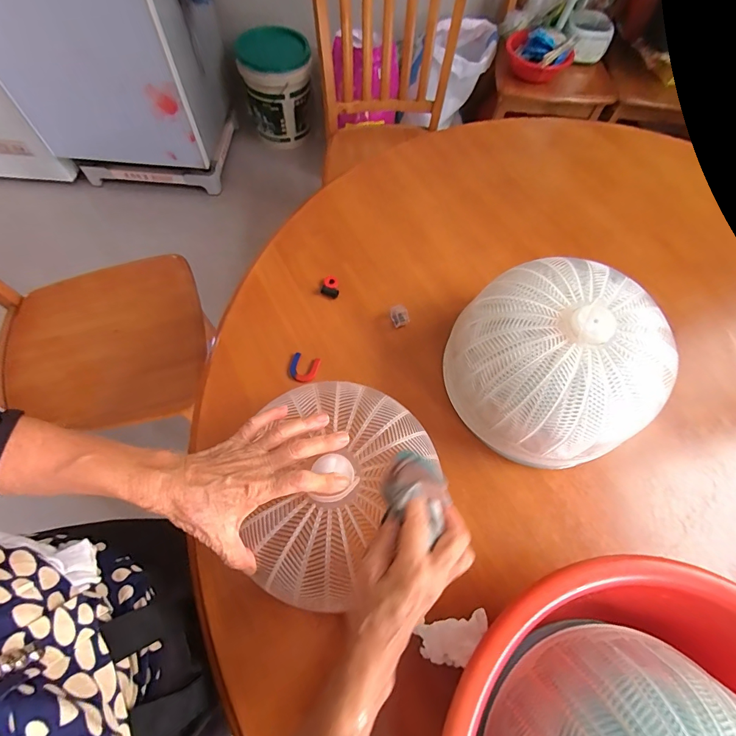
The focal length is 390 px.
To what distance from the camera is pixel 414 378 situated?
0.536 metres

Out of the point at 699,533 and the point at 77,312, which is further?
the point at 77,312

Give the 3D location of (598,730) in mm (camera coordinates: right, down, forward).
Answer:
(167, 263, 283)

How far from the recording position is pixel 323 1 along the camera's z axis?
39.08 inches

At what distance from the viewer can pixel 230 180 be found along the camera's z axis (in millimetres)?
1731

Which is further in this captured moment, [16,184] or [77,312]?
[16,184]

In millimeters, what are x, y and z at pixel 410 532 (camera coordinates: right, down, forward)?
(34, 132, 313)

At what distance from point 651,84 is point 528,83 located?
1.537 feet

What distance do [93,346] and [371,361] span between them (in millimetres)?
717

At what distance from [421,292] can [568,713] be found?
0.490 metres

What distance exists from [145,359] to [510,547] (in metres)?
0.818

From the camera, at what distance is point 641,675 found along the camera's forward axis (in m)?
0.306

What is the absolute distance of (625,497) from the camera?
482 millimetres

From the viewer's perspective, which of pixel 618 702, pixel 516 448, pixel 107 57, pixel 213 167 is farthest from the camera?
pixel 213 167

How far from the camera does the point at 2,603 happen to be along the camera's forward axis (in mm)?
234

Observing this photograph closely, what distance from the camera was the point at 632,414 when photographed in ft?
1.321

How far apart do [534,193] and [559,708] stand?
0.708 meters

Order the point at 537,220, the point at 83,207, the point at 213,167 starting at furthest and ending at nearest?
the point at 83,207, the point at 213,167, the point at 537,220

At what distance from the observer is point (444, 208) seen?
65.8 cm

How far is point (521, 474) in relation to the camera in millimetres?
488

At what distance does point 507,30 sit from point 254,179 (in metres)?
1.137

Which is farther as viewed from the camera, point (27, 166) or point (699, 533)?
point (27, 166)

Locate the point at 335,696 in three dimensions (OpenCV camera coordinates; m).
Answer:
(-0.023, 0.234, 0.278)
